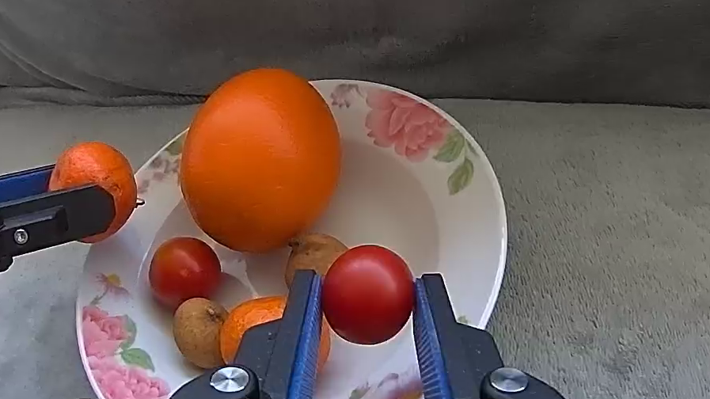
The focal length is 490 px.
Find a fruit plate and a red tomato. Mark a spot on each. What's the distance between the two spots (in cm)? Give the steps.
Fruit plate: at (418, 190), depth ≈ 19.7 cm
Red tomato: at (369, 286), depth ≈ 11.0 cm
Difference in the image plane ≈ 2.8 cm
Depth difference = 19.7 − 11.0 = 8.7 cm
Distance = √(difference in the image plane² + depth difference²) = √(2.8² + 8.7²) = 9.1 cm
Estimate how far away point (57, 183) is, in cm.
16.9
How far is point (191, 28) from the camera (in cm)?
26.0
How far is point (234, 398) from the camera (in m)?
0.07
